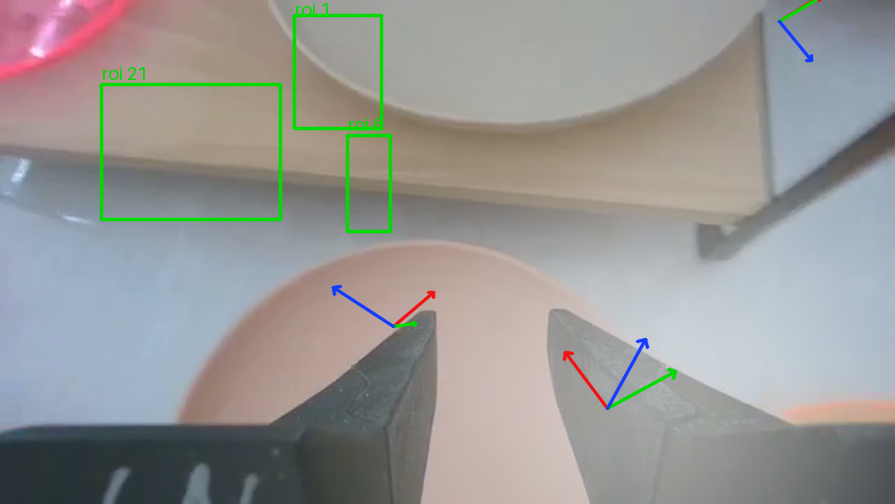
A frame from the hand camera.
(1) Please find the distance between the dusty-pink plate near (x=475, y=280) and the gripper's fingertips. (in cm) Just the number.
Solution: 9.1
